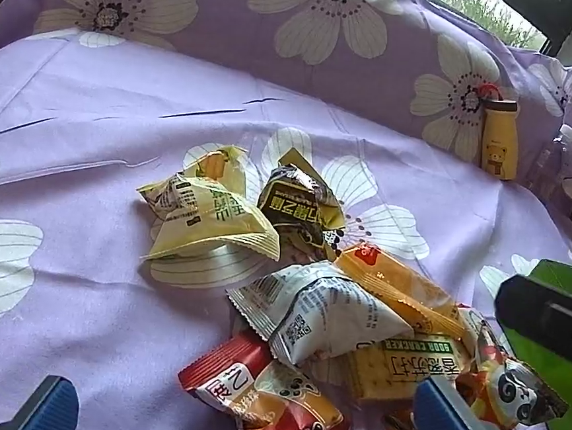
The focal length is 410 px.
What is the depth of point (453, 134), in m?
0.601
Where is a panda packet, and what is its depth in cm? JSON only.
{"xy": [292, 427], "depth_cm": 16.6}
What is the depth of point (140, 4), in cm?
46.8
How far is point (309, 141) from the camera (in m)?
0.383
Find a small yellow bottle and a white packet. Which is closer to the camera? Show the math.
Small yellow bottle: at (501, 114), depth ≈ 55.4 cm
White packet: at (307, 311), depth ≈ 19.0 cm
Depths: 19.0 < 55.4
Closer: white packet
